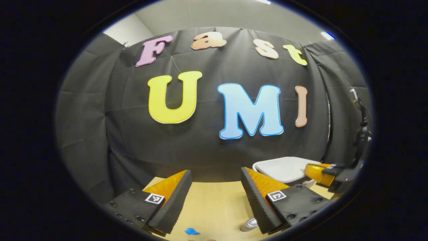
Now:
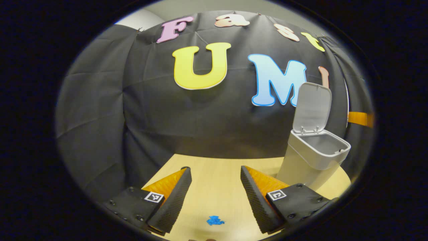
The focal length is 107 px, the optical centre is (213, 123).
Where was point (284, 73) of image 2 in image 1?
[254, 103]
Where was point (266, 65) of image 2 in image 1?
[235, 96]
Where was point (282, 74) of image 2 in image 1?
[252, 103]
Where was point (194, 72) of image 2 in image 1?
[166, 105]
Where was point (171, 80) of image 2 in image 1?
[146, 111]
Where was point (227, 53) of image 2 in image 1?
[197, 84]
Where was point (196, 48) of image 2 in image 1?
[169, 77]
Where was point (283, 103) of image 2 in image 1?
[252, 134]
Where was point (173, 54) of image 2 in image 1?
[148, 83]
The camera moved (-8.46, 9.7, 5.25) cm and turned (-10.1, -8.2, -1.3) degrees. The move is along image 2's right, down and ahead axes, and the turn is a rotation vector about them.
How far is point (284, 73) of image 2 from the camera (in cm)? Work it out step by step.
Match in image 1: (254, 103)
Lens distortion: too large to triangulate
Depth ≈ 46.0 cm
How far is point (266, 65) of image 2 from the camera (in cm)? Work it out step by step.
Match in image 1: (235, 96)
Lens distortion: too large to triangulate
Depth ≈ 47.0 cm
